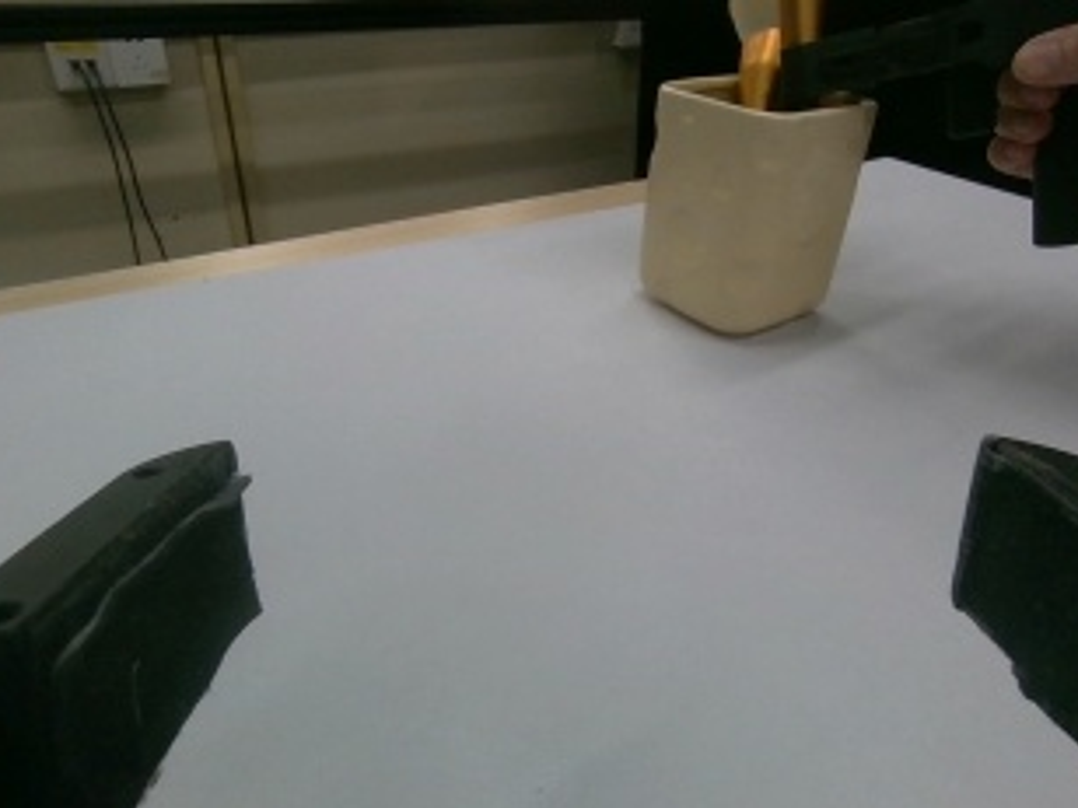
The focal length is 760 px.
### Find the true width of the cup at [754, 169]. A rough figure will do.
97mm

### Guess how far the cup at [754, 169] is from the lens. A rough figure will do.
332mm

